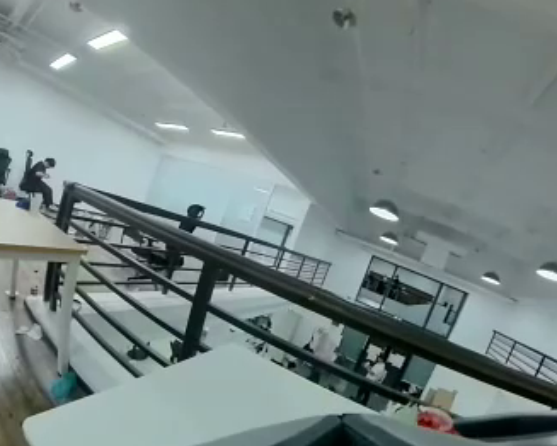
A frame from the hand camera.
The spot at pixel [390, 77] is at a depth of 3.33 metres.
Of the spot at pixel [252, 96] and the spot at pixel [474, 188], the one with the larger depth is the spot at pixel [474, 188].
The segment joining the spot at pixel [390, 77] and the spot at pixel [162, 172] has a length of 6.10 metres.
Measured from the camera, the spot at pixel [453, 111] is 3.19 metres away.
The camera depth at the spot at pixel [189, 400] is 0.45 metres.
When the spot at pixel [278, 150] and the spot at pixel [162, 172] are compared by camera distance, the farther is the spot at pixel [162, 172].
The distance from the spot at pixel [252, 96] to the spot at pixel [474, 188] is 4.29 metres.
